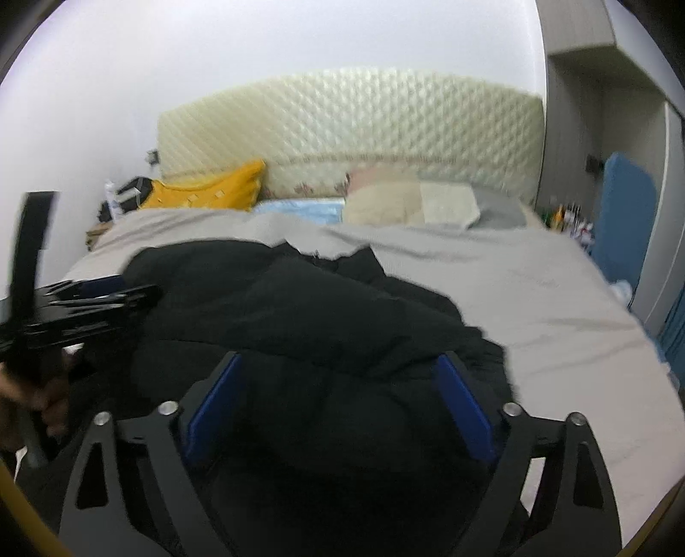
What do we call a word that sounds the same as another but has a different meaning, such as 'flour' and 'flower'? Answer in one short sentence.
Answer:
Such a word is called a homophone.
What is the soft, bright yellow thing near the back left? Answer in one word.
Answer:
Pillow
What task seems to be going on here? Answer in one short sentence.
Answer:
A black garment is being handled over a bed, perhaps to fold it or lay it out.
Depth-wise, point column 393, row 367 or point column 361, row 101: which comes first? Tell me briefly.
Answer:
Pretty sure it's point column 393, row 367.
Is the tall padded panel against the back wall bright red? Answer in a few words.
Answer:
No, it is pale cream.
